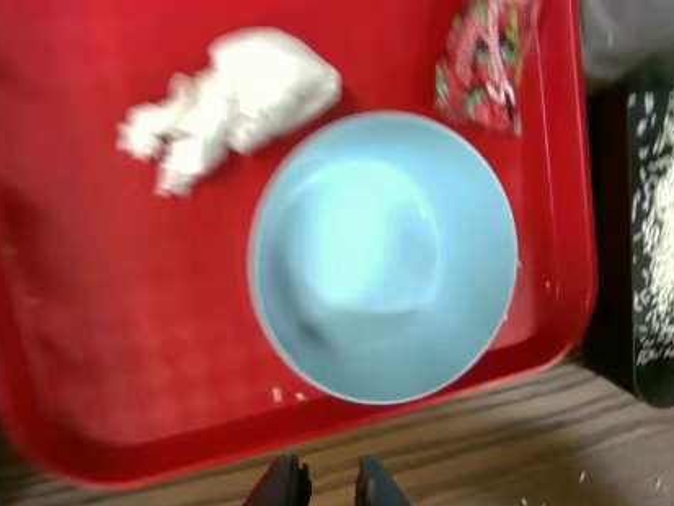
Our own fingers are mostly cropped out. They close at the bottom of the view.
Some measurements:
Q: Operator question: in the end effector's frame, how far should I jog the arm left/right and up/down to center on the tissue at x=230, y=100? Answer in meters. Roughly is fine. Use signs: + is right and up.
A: -0.04, 0.05
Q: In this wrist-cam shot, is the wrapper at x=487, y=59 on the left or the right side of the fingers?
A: right
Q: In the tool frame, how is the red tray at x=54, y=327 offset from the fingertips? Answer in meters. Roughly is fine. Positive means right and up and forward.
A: -0.12, -0.04, 0.12
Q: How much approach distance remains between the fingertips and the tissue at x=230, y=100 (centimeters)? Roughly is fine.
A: 15
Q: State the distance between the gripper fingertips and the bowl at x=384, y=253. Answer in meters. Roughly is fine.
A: 0.18
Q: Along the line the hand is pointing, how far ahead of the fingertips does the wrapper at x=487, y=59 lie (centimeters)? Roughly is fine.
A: 22
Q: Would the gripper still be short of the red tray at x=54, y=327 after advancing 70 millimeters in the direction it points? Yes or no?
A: yes
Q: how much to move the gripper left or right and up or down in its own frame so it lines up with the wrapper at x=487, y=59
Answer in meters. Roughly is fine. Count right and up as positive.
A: 0.08, 0.06
